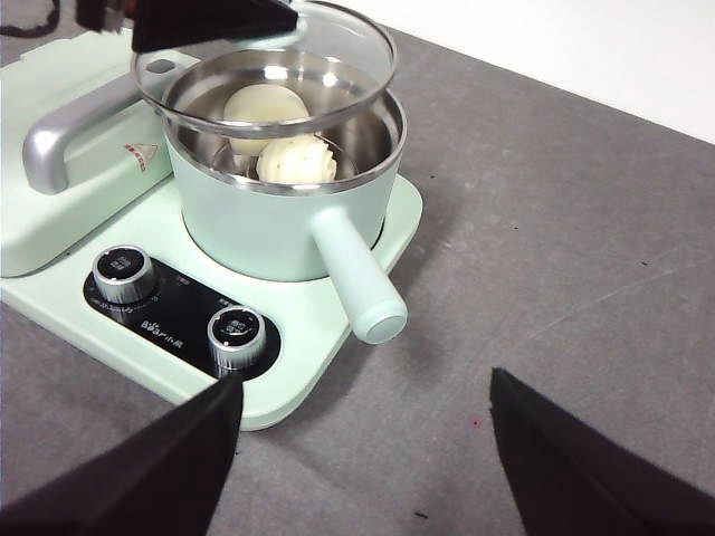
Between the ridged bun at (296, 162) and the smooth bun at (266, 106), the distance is 56 mm.
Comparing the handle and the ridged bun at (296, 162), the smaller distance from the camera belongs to the handle.
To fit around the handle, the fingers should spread 28 mm.
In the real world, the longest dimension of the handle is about 87 mm.
